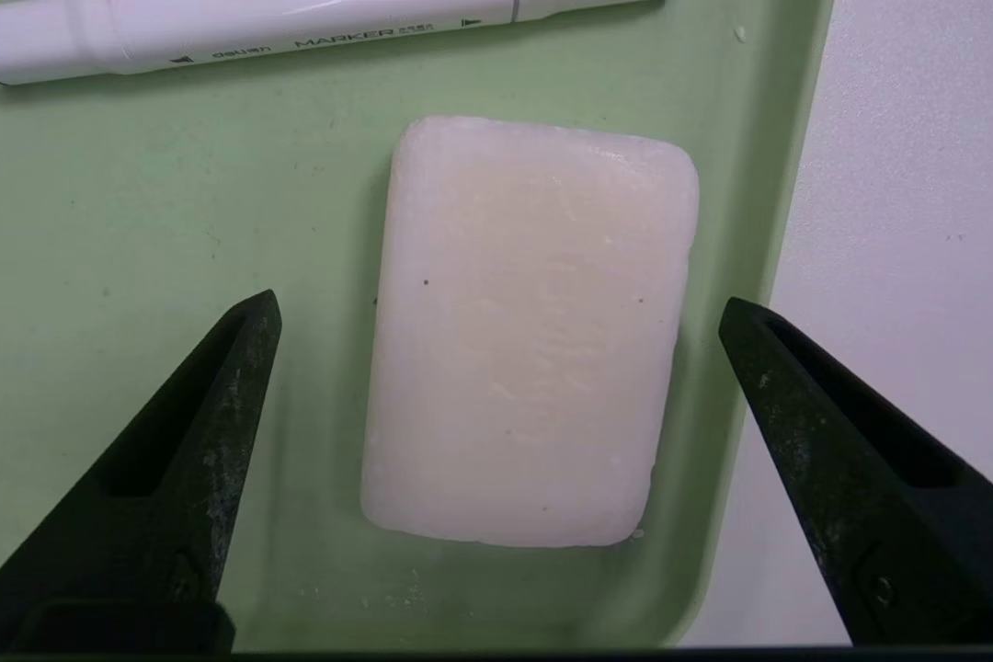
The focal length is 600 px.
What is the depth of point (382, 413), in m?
0.119
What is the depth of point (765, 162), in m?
0.135
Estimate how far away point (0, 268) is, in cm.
14.1
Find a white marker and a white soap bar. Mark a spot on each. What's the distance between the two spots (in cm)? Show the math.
White marker: pixel (237, 31), depth ≈ 12.0 cm
White soap bar: pixel (529, 332), depth ≈ 11.5 cm
Difference in the image plane ≈ 8.5 cm
Depth difference = 12.0 − 11.5 = 0.5 cm
Distance = √(difference in the image plane² + depth difference²) = √(8.5² + 0.5²) = 8.5 cm
